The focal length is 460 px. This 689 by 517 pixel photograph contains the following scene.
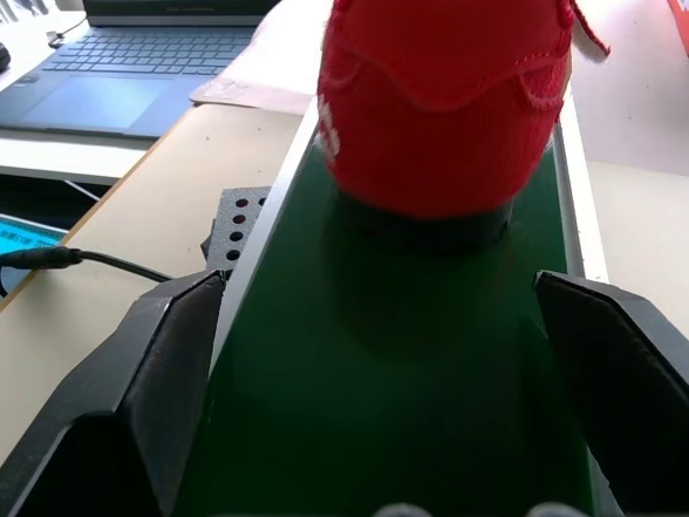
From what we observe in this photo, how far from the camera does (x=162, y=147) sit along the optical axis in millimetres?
302

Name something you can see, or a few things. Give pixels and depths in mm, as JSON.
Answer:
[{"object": "shoe", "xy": [443, 97], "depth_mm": 97}]

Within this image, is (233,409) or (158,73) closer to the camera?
(233,409)

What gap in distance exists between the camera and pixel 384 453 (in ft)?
0.30

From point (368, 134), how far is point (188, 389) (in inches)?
2.75

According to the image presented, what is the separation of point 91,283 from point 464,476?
0.20 m

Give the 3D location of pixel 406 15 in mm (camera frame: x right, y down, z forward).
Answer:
(12, -49, 93)

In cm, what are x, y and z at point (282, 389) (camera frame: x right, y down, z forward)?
(-1.3, 2.8, 10.1)

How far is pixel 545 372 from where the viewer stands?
99mm

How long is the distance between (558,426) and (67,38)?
82.0 cm

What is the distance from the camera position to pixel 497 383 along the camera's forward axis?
99mm

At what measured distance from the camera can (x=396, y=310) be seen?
0.11 metres

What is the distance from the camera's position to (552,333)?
0.10 metres

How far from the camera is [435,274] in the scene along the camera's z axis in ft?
0.39

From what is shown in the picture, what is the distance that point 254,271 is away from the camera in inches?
4.86

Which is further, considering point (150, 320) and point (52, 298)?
point (52, 298)

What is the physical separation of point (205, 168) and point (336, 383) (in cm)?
21.5
